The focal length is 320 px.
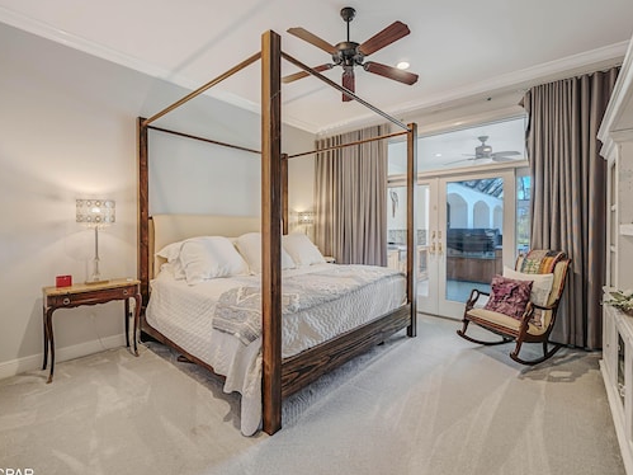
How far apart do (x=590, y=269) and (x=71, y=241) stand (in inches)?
189

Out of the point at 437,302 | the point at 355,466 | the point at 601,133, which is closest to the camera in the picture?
the point at 355,466

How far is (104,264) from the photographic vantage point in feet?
10.7

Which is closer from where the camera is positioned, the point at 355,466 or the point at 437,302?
the point at 355,466

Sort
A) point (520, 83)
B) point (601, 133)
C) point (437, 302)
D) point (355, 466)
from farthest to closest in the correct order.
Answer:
point (437, 302) > point (520, 83) > point (601, 133) > point (355, 466)

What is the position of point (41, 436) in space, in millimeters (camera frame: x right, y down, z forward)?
(-1518, 1109, 2003)

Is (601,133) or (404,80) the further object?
(404,80)

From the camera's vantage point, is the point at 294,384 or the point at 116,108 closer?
the point at 294,384

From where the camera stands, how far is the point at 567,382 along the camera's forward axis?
88.6 inches

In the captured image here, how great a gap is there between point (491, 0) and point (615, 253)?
1972mm

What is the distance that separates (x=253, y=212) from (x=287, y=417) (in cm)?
283

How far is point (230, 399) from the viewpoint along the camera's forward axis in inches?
89.8

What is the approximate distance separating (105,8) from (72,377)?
286cm

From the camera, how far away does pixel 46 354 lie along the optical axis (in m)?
2.90

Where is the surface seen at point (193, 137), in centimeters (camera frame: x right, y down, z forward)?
(-134, -112, 370)

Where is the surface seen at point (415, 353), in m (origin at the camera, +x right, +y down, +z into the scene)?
(0.95, 1.09, 2.95)

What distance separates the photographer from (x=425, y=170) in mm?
4239

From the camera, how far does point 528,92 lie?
315 cm

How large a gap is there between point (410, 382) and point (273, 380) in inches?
44.3

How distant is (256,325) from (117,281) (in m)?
1.84

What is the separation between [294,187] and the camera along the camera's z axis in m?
4.95

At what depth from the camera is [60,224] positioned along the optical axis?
304 cm

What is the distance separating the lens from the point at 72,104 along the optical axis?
3.05 m
